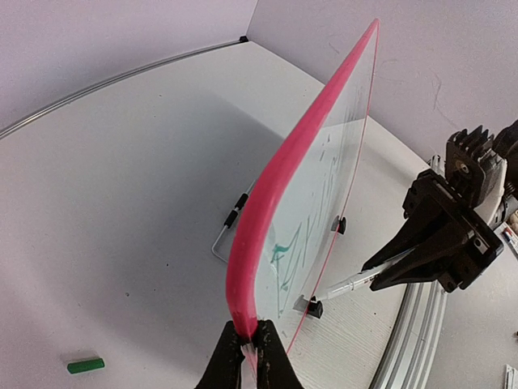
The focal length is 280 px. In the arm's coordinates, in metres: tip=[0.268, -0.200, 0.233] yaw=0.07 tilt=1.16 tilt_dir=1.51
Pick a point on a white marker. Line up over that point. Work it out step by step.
White marker: at (344, 285)
Going straight down, the gripper lands at: (194, 363)
Offset right in the image ≈ 0.083 m
Offset up in the image ≈ 0.043 m
Image right, in the arm's axes = (cos(yaw), sin(yaw)) = (cos(0.07), sin(0.07)) = (0.998, 0.070)
Image up, in the arm's axes = (-sin(yaw), cos(yaw)) = (-0.070, 0.998)
Move = offset right · image right + offset up · image up = 0.083 · (0.998, 0.070) + 0.043 · (-0.070, 0.998) = (0.080, 0.049) m
Goal = tip + move = (0.268, -0.200) + (0.080, 0.049) = (0.348, -0.151) m
Distance to move = √(0.080² + 0.049²) = 0.094 m
Lined up to begin with (within 0.02 m)? 0.094 ≥ 0.02, so no
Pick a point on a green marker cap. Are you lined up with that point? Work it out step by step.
Green marker cap: at (85, 365)
Going straight down, the gripper lands at: (194, 363)
Offset right in the image ≈ -0.122 m
Offset up in the image ≈ -0.027 m
Image right, in the arm's axes = (cos(yaw), sin(yaw)) = (cos(0.07), sin(0.07)) = (0.998, 0.070)
Image up, in the arm's axes = (-sin(yaw), cos(yaw)) = (-0.070, 0.998)
Move = offset right · image right + offset up · image up = -0.122 · (0.998, 0.070) + (-0.027) · (-0.070, 0.998) = (-0.120, -0.035) m
Goal = tip + move = (0.268, -0.200) + (-0.120, -0.035) = (0.148, -0.235) m
Distance to move = √((-0.120)² + (-0.035)²) = 0.125 m
Lined up (within 0.02 m)? 0.125 ≥ 0.02, so no
